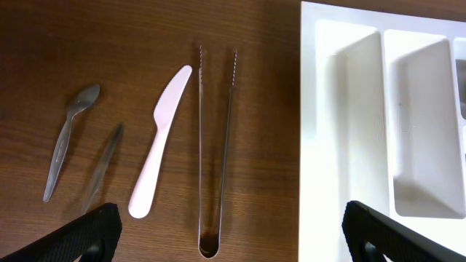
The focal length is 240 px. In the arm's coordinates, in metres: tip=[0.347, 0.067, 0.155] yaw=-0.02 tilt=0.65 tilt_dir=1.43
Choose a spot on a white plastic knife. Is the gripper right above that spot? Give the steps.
White plastic knife: pixel (161, 138)
Going straight down, the gripper lands at: (218, 191)
Error right in the picture ≈ -0.063 m
Error up in the picture ≈ 0.055 m
Picture right, in the arm's axes = (cos(yaw), sin(yaw)) = (cos(-0.02), sin(-0.02)) = (1.000, -0.020)
Picture up, in the arm's axes = (-sin(yaw), cos(yaw)) = (0.020, 1.000)
Move = error right * picture right + error up * picture up = -0.063 * (1.000, -0.020) + 0.055 * (0.020, 1.000) = (-0.062, 0.056) m
New position = tip + move = (0.347, 0.067) + (-0.062, 0.056) = (0.285, 0.123) m
Distance to move = sqrt((-0.062)^2 + 0.056^2) = 0.084 m
Lined up (within 0.02 m)? 0.084 >= 0.02, so no
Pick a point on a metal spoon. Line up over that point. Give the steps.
Metal spoon: pixel (67, 138)
Going straight down, the gripper lands at: (218, 191)
Error right in the picture ≈ -0.160 m
Error up in the picture ≈ 0.052 m
Picture right, in the arm's axes = (cos(yaw), sin(yaw)) = (cos(-0.02), sin(-0.02)) = (1.000, -0.020)
Picture up, in the arm's axes = (-sin(yaw), cos(yaw)) = (0.020, 1.000)
Move = error right * picture right + error up * picture up = -0.160 * (1.000, -0.020) + 0.052 * (0.020, 1.000) = (-0.159, 0.055) m
New position = tip + move = (0.347, 0.067) + (-0.159, 0.055) = (0.188, 0.122) m
Distance to move = sqrt((-0.159)^2 + 0.055^2) = 0.168 m
Lined up to begin with (within 0.02 m)? 0.168 >= 0.02, so no
